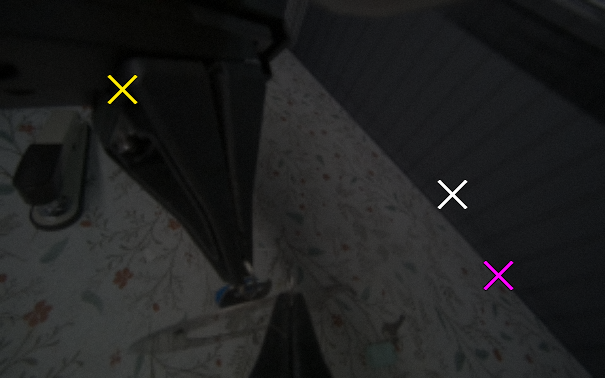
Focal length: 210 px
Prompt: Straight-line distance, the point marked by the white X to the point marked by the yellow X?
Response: 64.3 cm

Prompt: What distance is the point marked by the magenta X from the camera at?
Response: 48.5 cm

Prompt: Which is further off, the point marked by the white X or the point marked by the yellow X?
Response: the point marked by the white X

